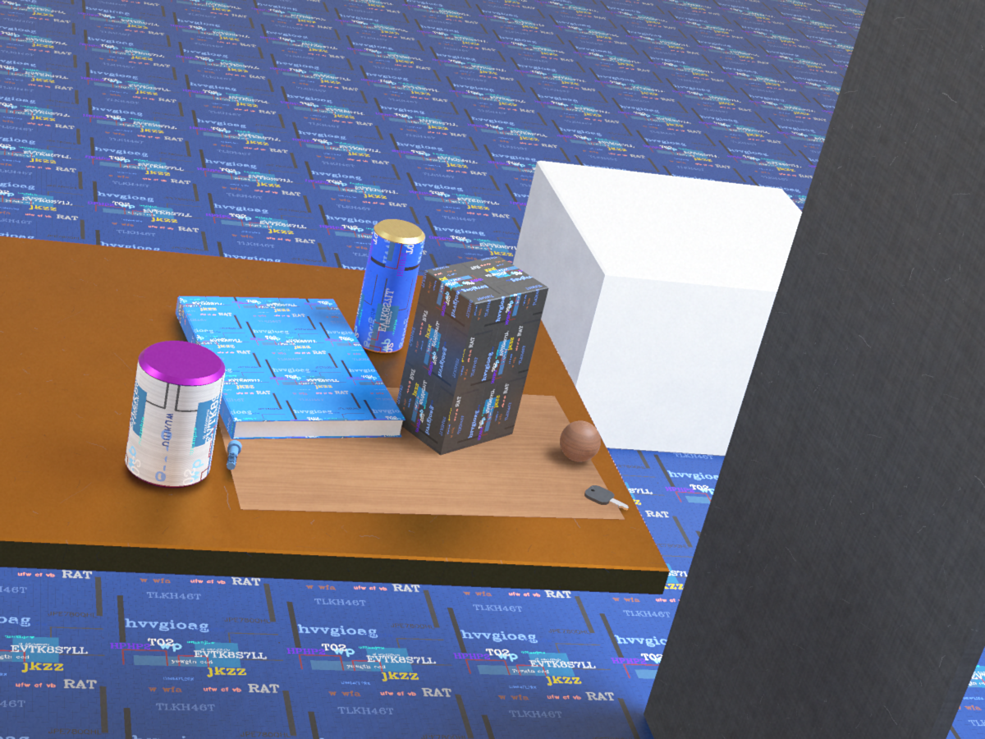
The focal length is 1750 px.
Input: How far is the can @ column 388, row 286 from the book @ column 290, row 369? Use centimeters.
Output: 14 centimeters
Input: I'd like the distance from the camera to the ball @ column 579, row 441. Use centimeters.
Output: 169 centimeters
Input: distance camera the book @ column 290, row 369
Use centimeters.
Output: 171 centimeters
